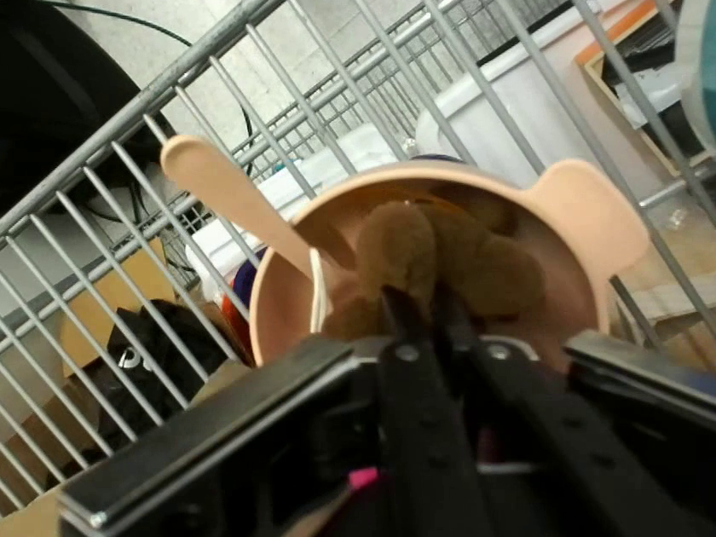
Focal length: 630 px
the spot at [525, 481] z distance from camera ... 4 in
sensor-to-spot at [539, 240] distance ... 8 in
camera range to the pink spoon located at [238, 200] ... 7 in
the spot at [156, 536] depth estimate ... 3 in
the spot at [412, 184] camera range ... 8 in
